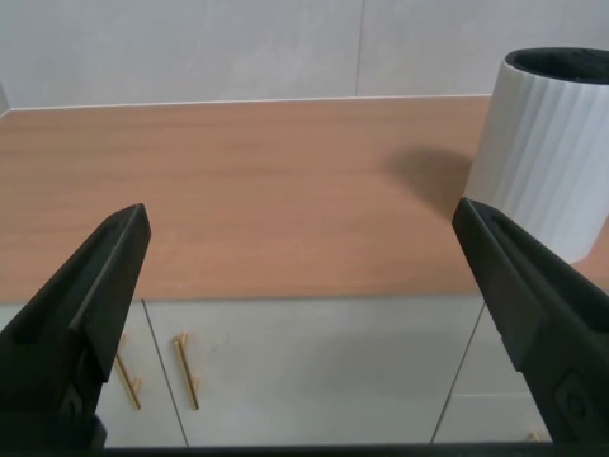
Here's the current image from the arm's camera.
Give me the depth of the surface at (336, 290).
17in

For this image, determine the depth of the surface at (212, 163).
26in

Is the surface at (33, 126) nearer than 60in to the camera or not?
yes

Is the surface at (473, 137) nearer to the point the photo was taken from than the surface at (594, 123)?
no

From where this photo was taken, how far away is the surface at (395, 112)?
34in

distance from camera to the surface at (0, 155)?
27in

Measure how far the surface at (0, 155) and the surface at (336, 290) are from each other.
26in

